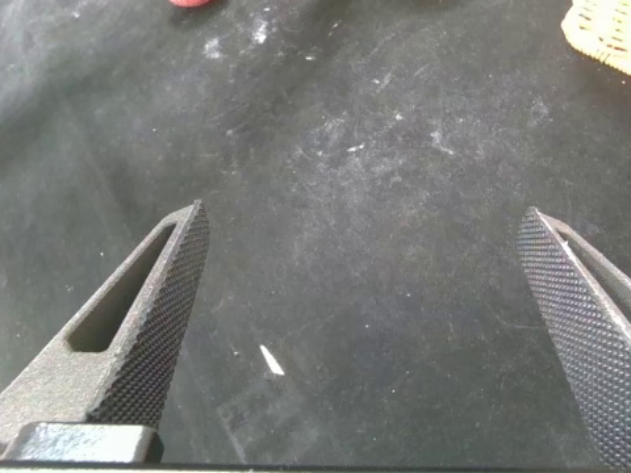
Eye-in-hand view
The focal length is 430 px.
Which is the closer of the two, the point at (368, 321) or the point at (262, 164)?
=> point at (368, 321)
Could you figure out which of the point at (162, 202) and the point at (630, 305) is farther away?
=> point at (162, 202)
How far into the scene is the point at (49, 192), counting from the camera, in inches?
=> 15.6
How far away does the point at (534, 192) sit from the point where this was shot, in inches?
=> 9.3
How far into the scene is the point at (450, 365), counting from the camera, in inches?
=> 8.6
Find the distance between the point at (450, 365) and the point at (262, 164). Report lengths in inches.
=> 7.5
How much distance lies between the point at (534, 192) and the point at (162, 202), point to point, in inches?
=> 10.4
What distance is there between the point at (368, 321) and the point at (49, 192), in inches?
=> 12.8
